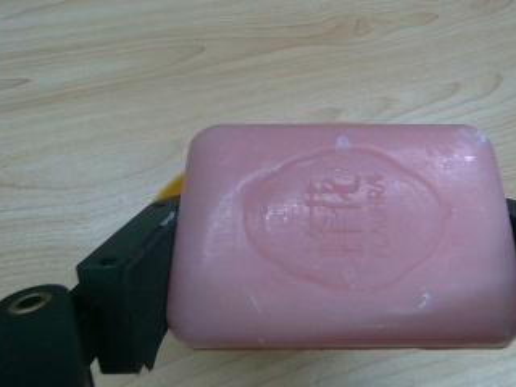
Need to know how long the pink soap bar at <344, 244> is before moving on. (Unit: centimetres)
7.6 centimetres
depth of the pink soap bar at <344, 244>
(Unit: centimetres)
7.6 centimetres
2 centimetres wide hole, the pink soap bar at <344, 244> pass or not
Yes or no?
no
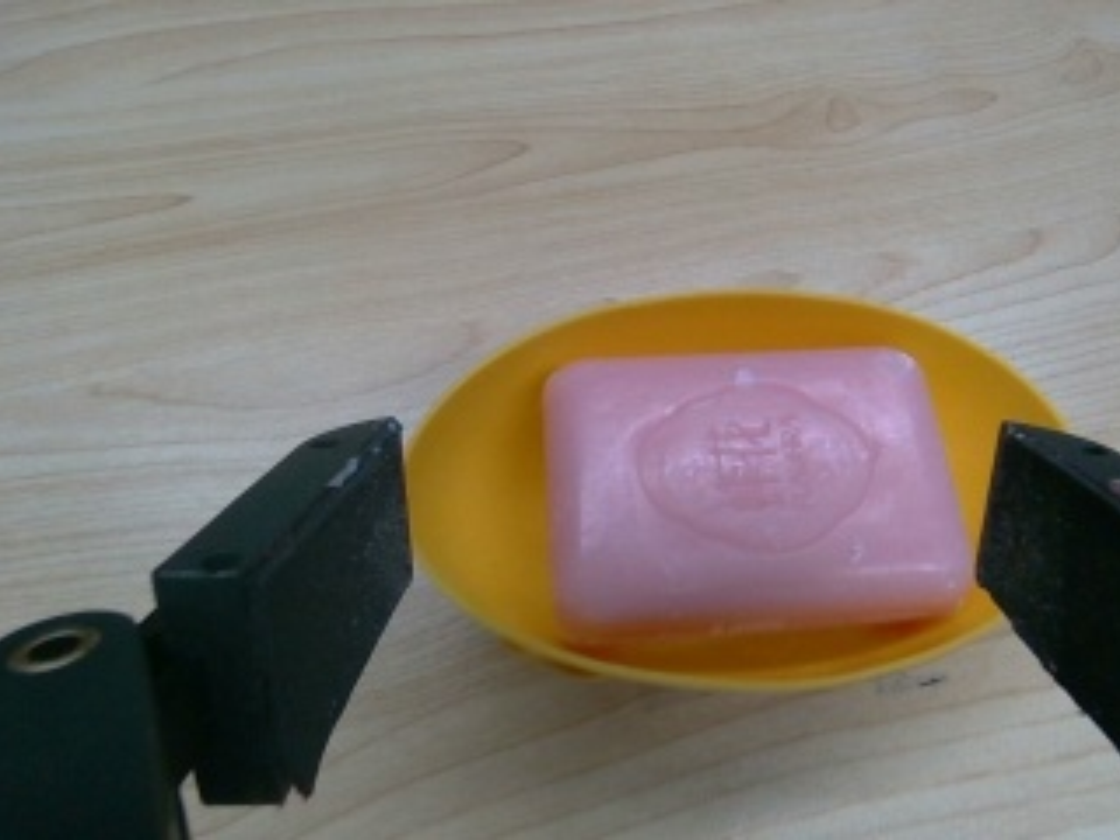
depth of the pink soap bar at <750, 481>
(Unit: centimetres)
13.7 centimetres
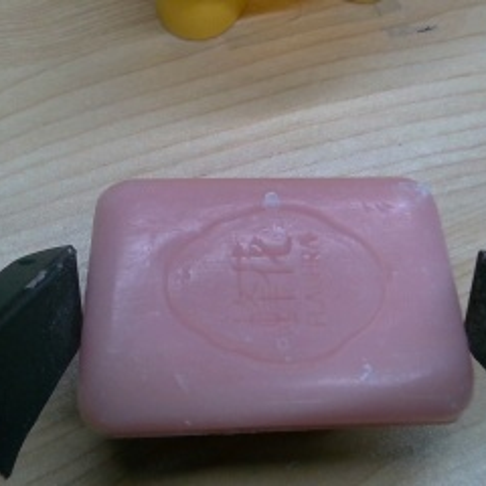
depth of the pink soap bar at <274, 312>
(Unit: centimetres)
7.8 centimetres
